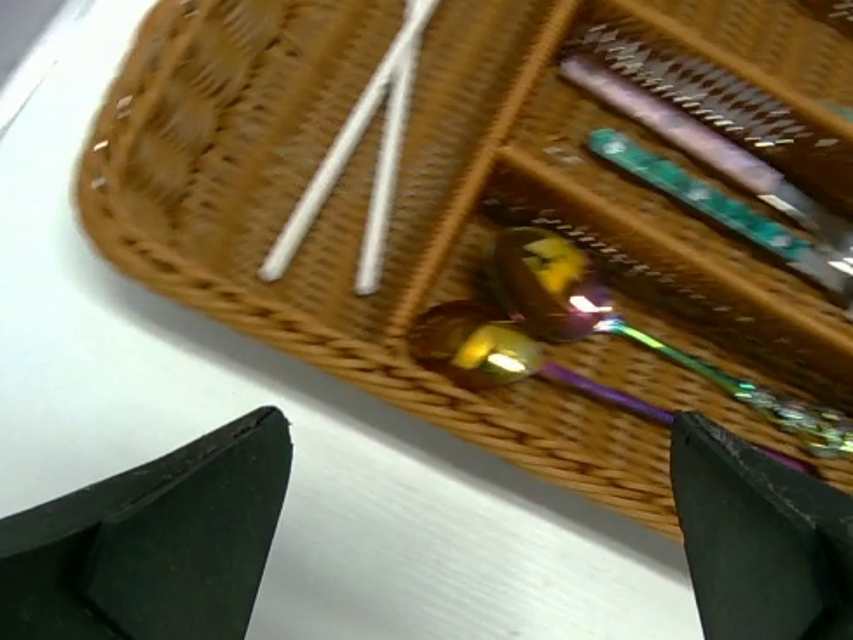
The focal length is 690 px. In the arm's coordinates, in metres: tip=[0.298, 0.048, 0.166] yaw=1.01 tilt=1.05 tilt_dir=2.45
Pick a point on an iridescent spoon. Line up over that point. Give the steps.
Iridescent spoon: at (543, 279)
Spot straight below the gripper: (414, 438)
Gap right in the image ≈ 0.046 m
Gap up in the image ≈ 0.063 m
Image right, in the arm's axes = (cos(yaw), sin(yaw)) = (cos(1.01), sin(1.01)) = (0.532, 0.847)
Image up, in the arm's axes = (-sin(yaw), cos(yaw)) = (-0.847, 0.532)
Move = gap right * image right + gap up * image up = 0.046 * (0.532, 0.847) + 0.063 * (-0.847, 0.532) = (-0.029, 0.072) m
Goal = tip + move = (0.298, 0.048) + (-0.029, 0.072) = (0.269, 0.120) m
Distance to move = sqrt((-0.029)^2 + 0.072^2) = 0.078 m
Already lined up (within 0.02 m)? 0.078 >= 0.02, so no
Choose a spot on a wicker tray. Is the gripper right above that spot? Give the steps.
Wicker tray: at (264, 40)
Spot straight below the gripper: (414, 438)
Gap right in the image ≈ -0.071 m
Gap up in the image ≈ 0.170 m
Image right, in the arm's axes = (cos(yaw), sin(yaw)) = (cos(1.01), sin(1.01)) = (0.532, 0.847)
Image up, in the arm's axes = (-sin(yaw), cos(yaw)) = (-0.847, 0.532)
Move = gap right * image right + gap up * image up = -0.071 * (0.532, 0.847) + 0.170 * (-0.847, 0.532) = (-0.182, 0.030) m
Goal = tip + move = (0.298, 0.048) + (-0.182, 0.030) = (0.116, 0.078) m
Distance to move = sqrt((-0.182)^2 + 0.030^2) = 0.184 m
Lined up (within 0.02 m)? 0.184 >= 0.02, so no
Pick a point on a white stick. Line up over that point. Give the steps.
White stick: at (302, 218)
Spot straight below the gripper: (414, 438)
Gap right in the image ≈ -0.051 m
Gap up in the image ≈ 0.093 m
Image right, in the arm's axes = (cos(yaw), sin(yaw)) = (cos(1.01), sin(1.01)) = (0.532, 0.847)
Image up, in the arm's axes = (-sin(yaw), cos(yaw)) = (-0.847, 0.532)
Move = gap right * image right + gap up * image up = -0.051 * (0.532, 0.847) + 0.093 * (-0.847, 0.532) = (-0.106, 0.006) m
Goal = tip + move = (0.298, 0.048) + (-0.106, 0.006) = (0.192, 0.054) m
Distance to move = sqrt((-0.106)^2 + 0.006^2) = 0.106 m
Already lined up (within 0.02 m)? 0.106 >= 0.02, so no
